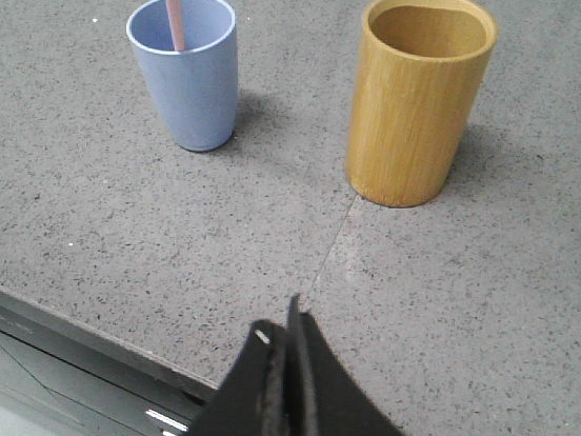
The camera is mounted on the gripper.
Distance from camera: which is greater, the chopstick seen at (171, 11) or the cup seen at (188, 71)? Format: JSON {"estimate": "cup"}
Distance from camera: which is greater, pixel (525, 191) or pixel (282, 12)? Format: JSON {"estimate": "pixel (282, 12)"}
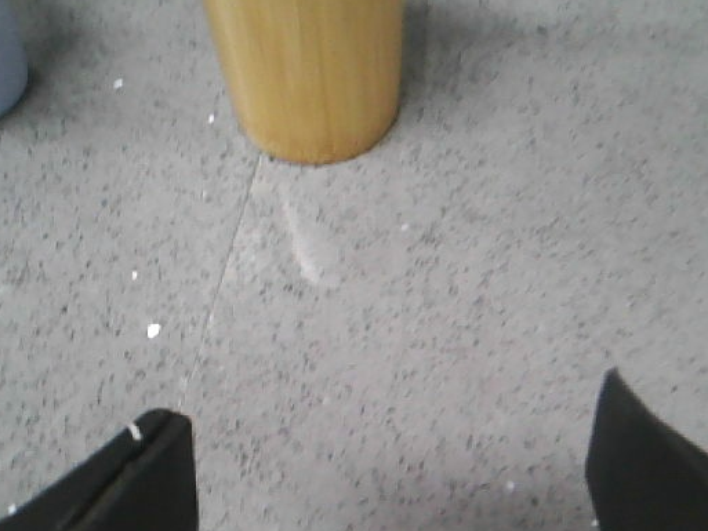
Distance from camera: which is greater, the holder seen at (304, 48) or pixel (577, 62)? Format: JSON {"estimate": "pixel (577, 62)"}
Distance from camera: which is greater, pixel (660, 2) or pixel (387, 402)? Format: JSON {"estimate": "pixel (660, 2)"}
